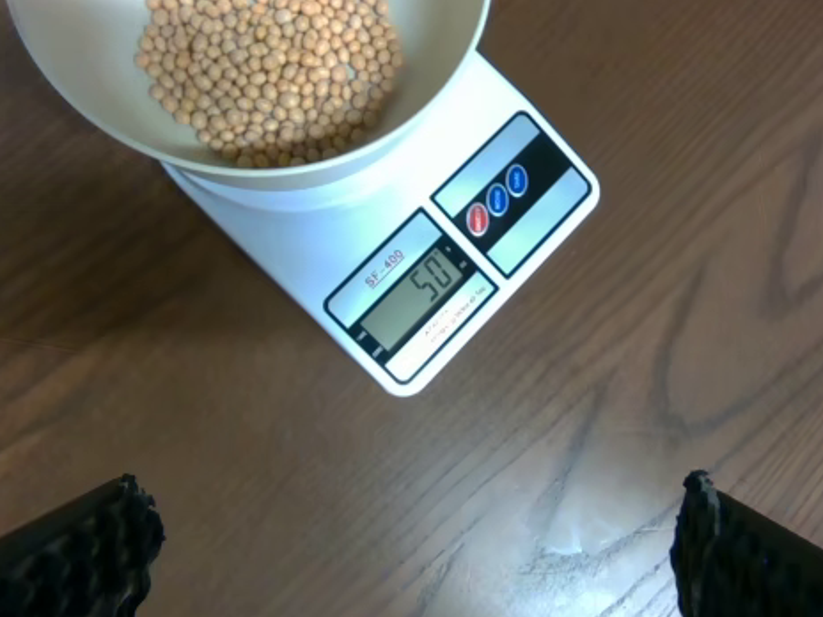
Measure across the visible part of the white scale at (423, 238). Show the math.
Actual size: about 15.0 cm
Opposite edges: (284, 287), (497, 71)
Size in pixels = sqrt((497 - 284)^2 + (287 - 71)^2) = 303 px
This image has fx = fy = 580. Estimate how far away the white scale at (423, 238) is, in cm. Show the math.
Depth = focal length * actual size / size in pixels = 580 * 15.0 / 303 = 28.7 cm
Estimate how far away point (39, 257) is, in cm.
27.6
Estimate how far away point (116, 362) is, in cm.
27.3
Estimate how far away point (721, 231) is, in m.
0.32
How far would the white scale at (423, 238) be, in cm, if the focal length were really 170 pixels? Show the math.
Depth = focal length * actual size / size in pixels = 170 * 15.0 / 303 = 8.4 cm
